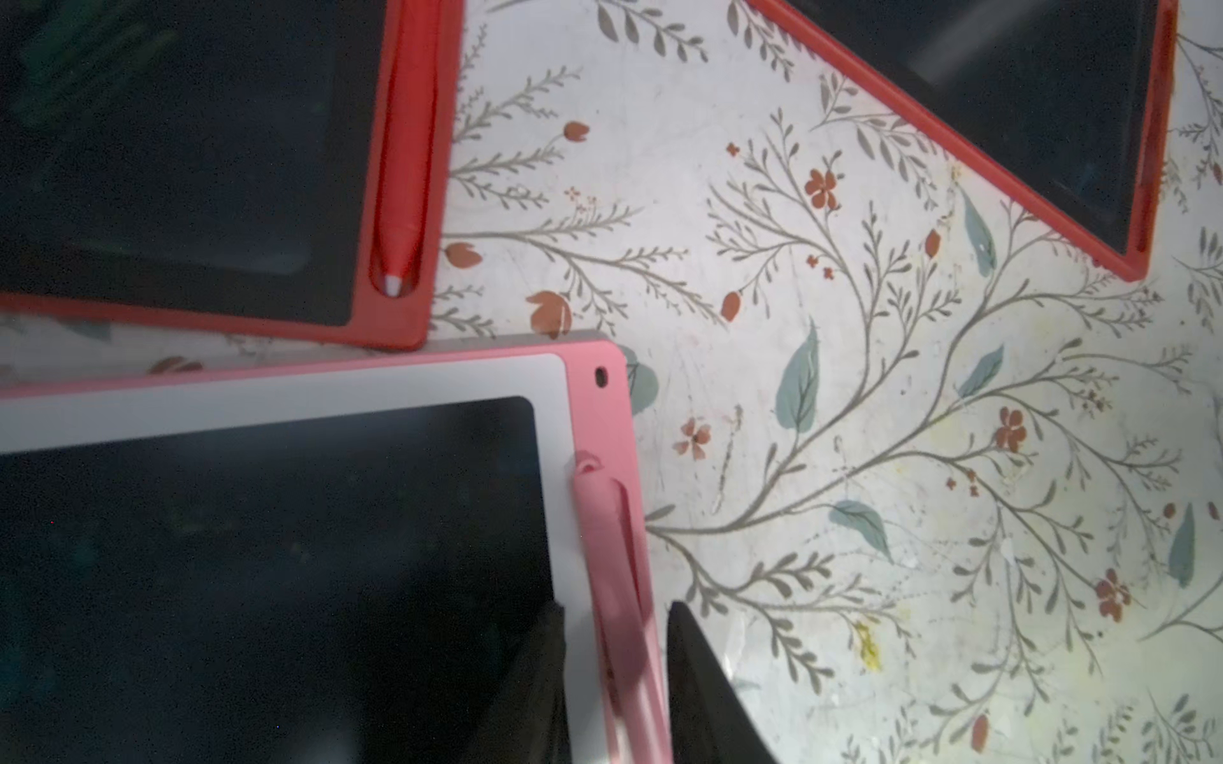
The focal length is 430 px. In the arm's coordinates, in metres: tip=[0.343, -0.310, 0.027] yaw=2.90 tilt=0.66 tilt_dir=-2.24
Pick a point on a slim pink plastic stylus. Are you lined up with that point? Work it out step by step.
Slim pink plastic stylus: pixel (609, 530)
Going straight down, the gripper lands at: (605, 614)
Offset right in the picture ~ 0.001 m
Offset up in the picture ~ 0.018 m
Picture right, in the arm's axes = (cos(yaw), sin(yaw)) = (cos(2.90), sin(2.90)) = (-0.971, 0.239)
Picture up, in the arm's axes = (-sin(yaw), cos(yaw)) = (-0.239, -0.971)
Move = offset right * picture right + offset up * picture up = 0.001 * (-0.971, 0.239) + 0.018 * (-0.239, -0.971) = (-0.005, -0.017) m
Goal = tip + move = (0.343, -0.310) + (-0.005, -0.017) = (0.338, -0.327) m
Distance to move = sqrt((-0.005)**2 + (-0.017)**2) = 0.018 m
Lined up (within 0.02 m)? 0.018 < 0.02, so yes
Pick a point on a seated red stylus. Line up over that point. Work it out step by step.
Seated red stylus: pixel (402, 144)
Going straight down, the gripper lands at: (605, 614)
Offset right in the picture ~ -0.047 m
Offset up in the picture ~ 0.101 m
Picture right, in the arm's axes = (cos(yaw), sin(yaw)) = (cos(2.90), sin(2.90)) = (-0.971, 0.239)
Picture up, in the arm's axes = (-sin(yaw), cos(yaw)) = (-0.239, -0.971)
Move = offset right * picture right + offset up * picture up = -0.047 * (-0.971, 0.239) + 0.101 * (-0.239, -0.971) = (0.021, -0.109) m
Goal = tip + move = (0.343, -0.310) + (0.021, -0.109) = (0.364, -0.419) m
Distance to move = sqrt(0.021**2 + (-0.109)**2) = 0.111 m
Lined up before the move (within 0.02 m)? 0.111 >= 0.02, so no
